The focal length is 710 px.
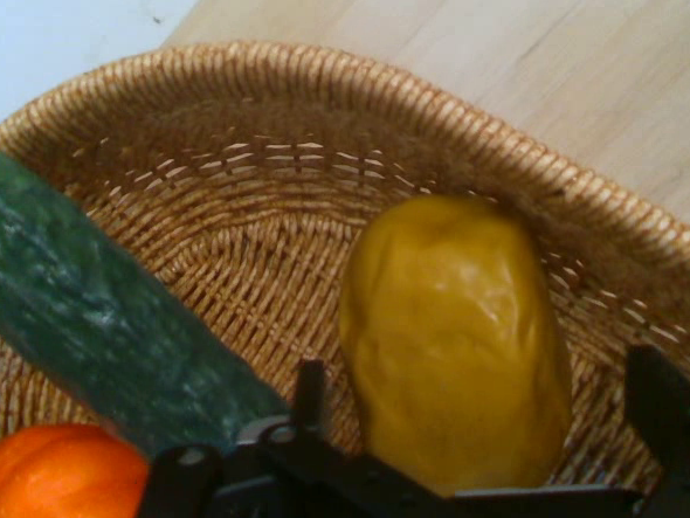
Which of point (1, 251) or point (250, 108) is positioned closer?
point (1, 251)

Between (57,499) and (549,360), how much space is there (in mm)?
144

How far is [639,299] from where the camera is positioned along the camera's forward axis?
20.5cm

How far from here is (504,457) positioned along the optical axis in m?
0.18

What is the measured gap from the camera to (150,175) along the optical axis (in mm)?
242

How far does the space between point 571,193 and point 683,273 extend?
0.110ft

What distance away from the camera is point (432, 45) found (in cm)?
24.1

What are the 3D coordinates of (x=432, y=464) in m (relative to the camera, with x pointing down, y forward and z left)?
(0.055, 0.188, -0.023)

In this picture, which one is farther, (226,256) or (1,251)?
(226,256)

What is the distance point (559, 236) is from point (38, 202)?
13.8 cm

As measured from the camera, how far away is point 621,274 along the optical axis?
19.9 cm

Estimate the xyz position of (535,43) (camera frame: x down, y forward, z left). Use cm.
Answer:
(-7.1, 23.4, -6.2)

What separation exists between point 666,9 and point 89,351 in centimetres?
19.8

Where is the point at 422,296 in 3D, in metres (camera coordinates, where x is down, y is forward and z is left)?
(0.010, 0.187, -0.021)

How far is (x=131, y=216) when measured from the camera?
0.808 ft

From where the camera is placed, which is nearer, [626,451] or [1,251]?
[1,251]

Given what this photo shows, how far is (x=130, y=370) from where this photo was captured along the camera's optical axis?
0.576 ft

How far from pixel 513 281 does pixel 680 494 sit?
0.284ft

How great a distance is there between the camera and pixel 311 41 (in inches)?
9.88

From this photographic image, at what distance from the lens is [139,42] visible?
0.883 feet

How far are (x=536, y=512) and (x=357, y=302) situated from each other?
9.8cm
